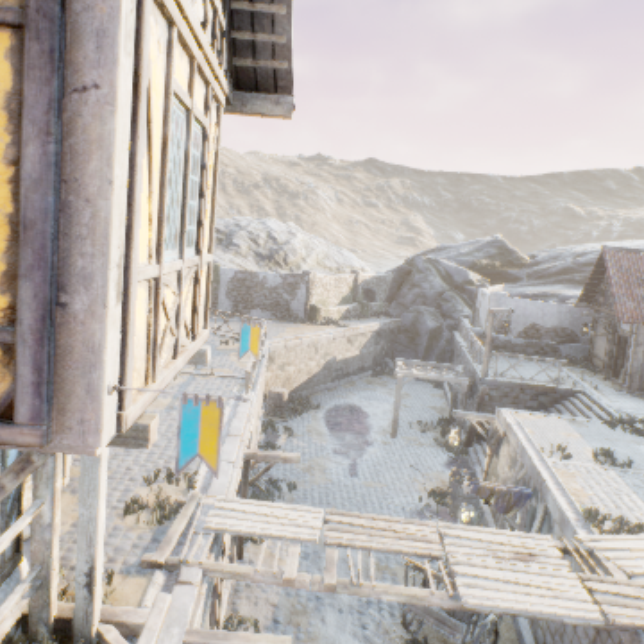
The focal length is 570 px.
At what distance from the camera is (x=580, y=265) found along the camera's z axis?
142 ft

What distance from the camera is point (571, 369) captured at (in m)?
28.7

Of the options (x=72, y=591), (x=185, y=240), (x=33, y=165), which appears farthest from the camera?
(x=72, y=591)

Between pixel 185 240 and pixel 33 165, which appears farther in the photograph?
pixel 185 240

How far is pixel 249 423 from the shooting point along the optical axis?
53.9 ft

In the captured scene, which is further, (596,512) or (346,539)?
(596,512)

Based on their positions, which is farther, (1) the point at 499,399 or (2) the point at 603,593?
(1) the point at 499,399

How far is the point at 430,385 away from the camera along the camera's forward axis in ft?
120

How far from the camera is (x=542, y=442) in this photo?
17.2 m

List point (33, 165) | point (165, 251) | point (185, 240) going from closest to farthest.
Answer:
point (33, 165), point (165, 251), point (185, 240)

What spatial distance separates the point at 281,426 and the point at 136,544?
1666 centimetres

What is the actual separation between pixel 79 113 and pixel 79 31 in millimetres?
455

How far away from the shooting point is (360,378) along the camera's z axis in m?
36.6

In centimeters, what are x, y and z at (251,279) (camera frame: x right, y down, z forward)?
(-456, -274, 3603)

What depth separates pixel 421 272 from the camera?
4225 centimetres

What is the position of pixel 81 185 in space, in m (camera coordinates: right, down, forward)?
(-1.41, -0.81, 3.26)

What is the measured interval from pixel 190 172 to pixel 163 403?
13.0 m

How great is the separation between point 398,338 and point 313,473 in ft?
63.6

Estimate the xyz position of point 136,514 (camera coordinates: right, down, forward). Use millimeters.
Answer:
(-3352, 3433, 10302)

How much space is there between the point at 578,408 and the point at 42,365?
911 inches

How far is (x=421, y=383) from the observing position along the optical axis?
36929 mm

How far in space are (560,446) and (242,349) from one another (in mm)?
12166

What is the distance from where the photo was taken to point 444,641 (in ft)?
43.3
